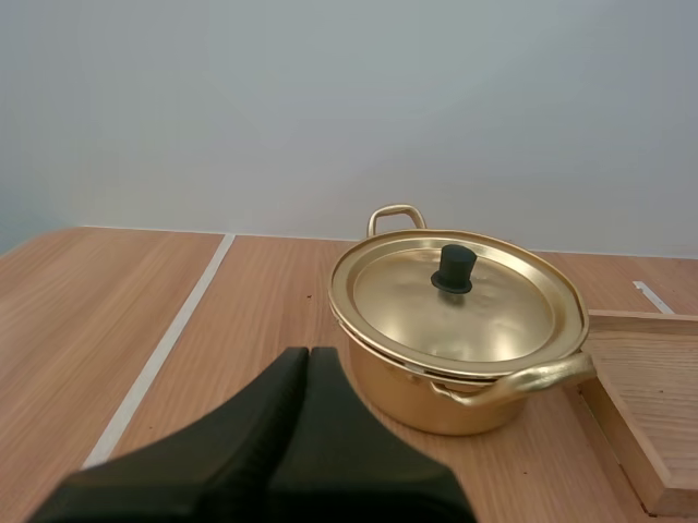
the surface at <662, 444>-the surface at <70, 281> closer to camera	The surface at <662, 444>.
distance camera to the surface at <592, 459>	26.1 cm.
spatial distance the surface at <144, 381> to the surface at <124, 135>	27.6 cm.
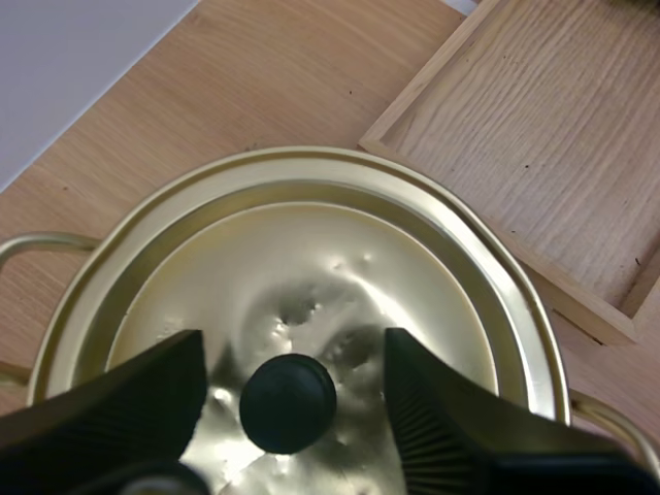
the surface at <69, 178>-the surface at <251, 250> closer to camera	The surface at <251, 250>.
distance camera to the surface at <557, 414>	12.4 cm.
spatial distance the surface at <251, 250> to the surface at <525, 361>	10.0 cm.
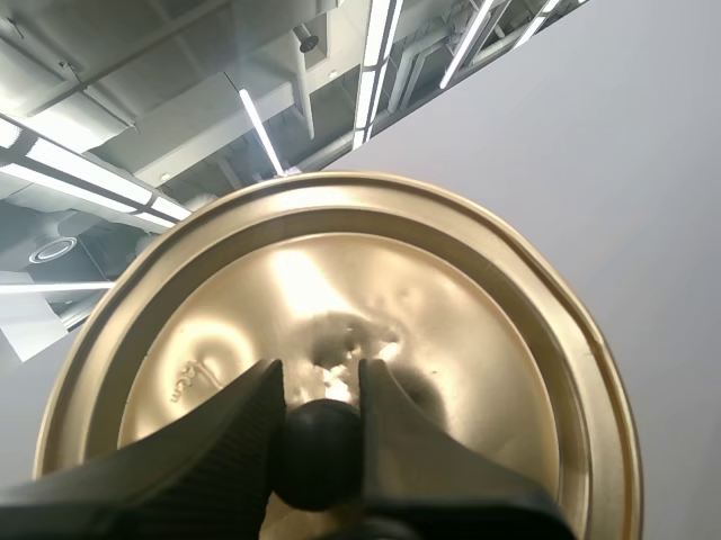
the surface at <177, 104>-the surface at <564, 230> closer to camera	The surface at <564, 230>.
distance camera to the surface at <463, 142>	40.6 cm.
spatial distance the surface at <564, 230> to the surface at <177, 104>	219.7 cm.
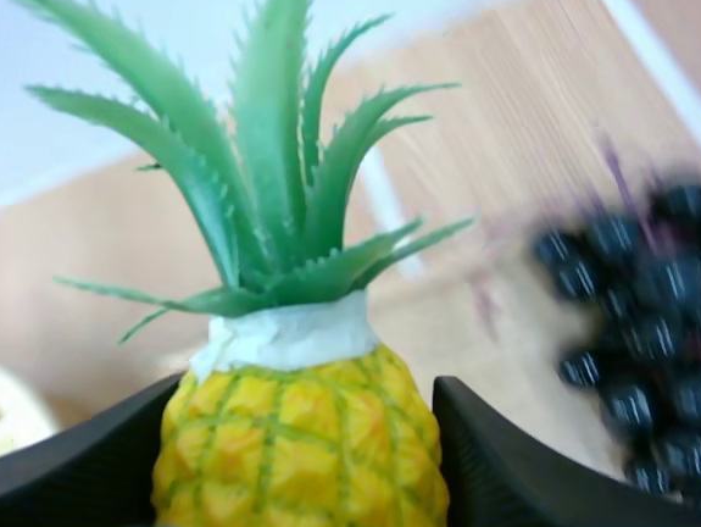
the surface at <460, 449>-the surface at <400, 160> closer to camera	The surface at <460, 449>.
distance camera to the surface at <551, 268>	22.5 cm.
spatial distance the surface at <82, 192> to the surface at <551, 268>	31.4 cm.
